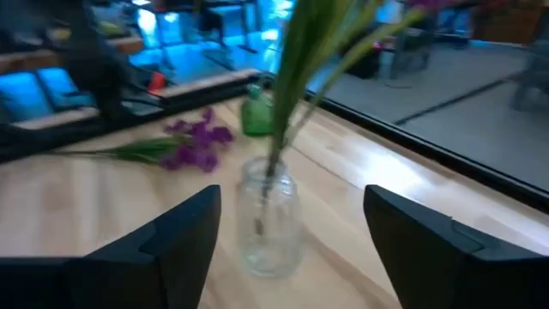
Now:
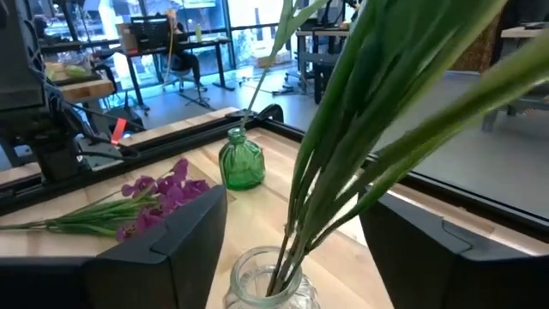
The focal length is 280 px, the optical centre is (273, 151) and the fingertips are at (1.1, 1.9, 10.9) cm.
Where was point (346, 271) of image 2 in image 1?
[331, 198]
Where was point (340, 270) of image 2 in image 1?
[328, 197]
